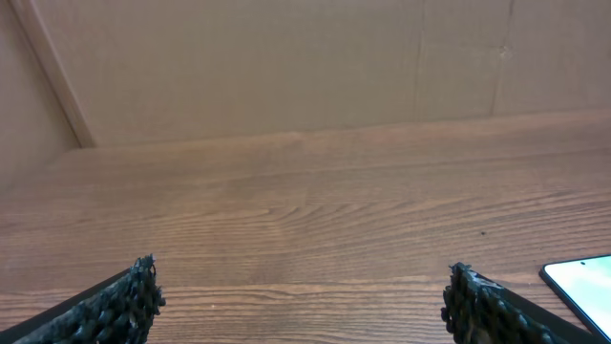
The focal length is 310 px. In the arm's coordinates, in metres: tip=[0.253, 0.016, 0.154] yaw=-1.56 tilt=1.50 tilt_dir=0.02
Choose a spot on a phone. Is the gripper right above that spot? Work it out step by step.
Phone: pixel (578, 278)
Going straight down, the gripper lands: below the picture
Error right in the picture ≈ 0.219 m
Error up in the picture ≈ 0.118 m
Picture right, in the arm's axes = (cos(yaw), sin(yaw)) = (cos(-1.56), sin(-1.56)) = (0.011, -1.000)
Picture up, in the arm's axes = (-sin(yaw), cos(yaw)) = (1.000, 0.011)
Move = error right × picture right + error up × picture up = 0.219 × (0.011, -1.000) + 0.118 × (1.000, 0.011) = (0.120, -0.218) m
Goal = tip + move = (0.253, 0.016) + (0.120, -0.218) = (0.373, -0.202) m
Distance to move = √(0.120² + (-0.218)²) = 0.249 m
Lined up (within 0.02 m)? 0.249 ≥ 0.02, so no
